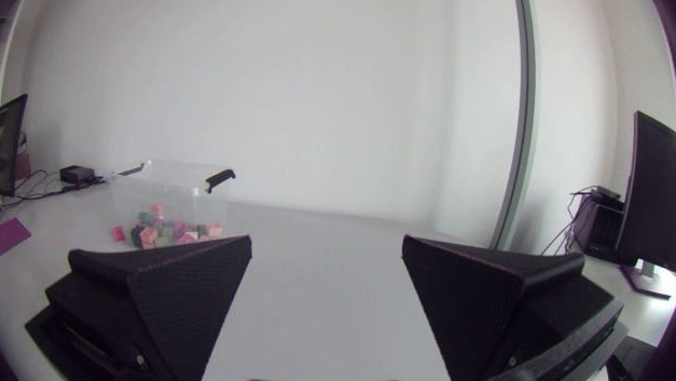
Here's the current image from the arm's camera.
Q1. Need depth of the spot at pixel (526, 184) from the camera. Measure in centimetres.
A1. 55

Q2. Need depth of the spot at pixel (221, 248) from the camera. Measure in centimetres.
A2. 8

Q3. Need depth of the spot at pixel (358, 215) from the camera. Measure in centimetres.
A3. 84

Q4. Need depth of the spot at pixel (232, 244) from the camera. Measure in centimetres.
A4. 9

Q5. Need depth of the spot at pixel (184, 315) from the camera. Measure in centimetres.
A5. 6

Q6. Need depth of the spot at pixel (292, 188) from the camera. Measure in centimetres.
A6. 81

